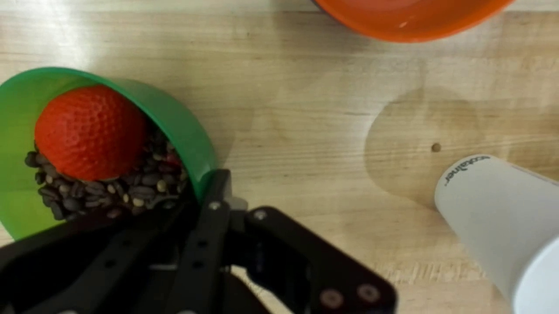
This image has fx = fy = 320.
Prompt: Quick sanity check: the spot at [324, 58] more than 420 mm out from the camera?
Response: no

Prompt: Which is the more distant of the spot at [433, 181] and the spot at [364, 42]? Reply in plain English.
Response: the spot at [433, 181]

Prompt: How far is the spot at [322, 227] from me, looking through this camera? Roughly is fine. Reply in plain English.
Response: Roughly 243 mm from the viewpoint.

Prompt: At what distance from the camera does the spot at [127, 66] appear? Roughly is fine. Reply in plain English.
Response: 196 mm or so.

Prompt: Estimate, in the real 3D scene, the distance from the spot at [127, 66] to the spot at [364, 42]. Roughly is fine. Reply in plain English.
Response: Straight line: 147 mm.

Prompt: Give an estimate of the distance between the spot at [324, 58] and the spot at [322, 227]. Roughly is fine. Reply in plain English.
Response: 124 mm or so.

